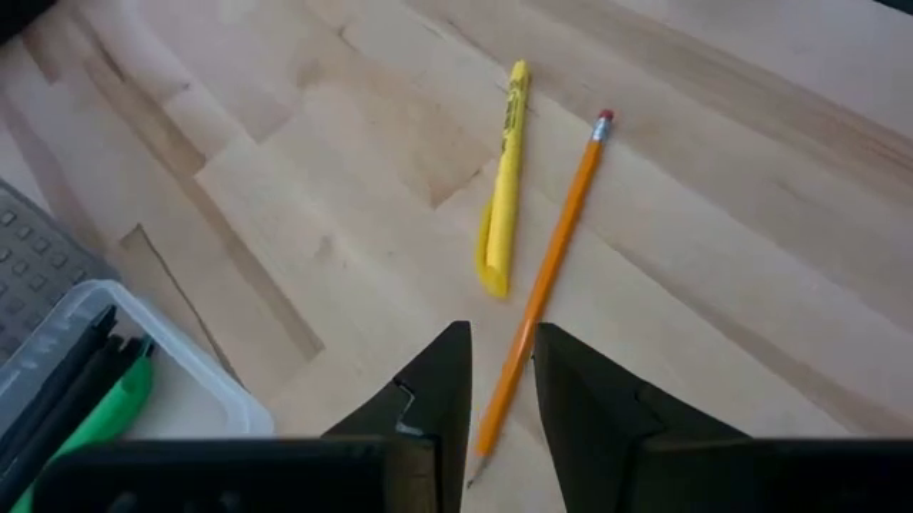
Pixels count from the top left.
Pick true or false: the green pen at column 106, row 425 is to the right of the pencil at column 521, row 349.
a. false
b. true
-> a.
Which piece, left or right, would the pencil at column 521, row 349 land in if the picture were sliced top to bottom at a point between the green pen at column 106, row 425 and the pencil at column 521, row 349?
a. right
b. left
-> a.
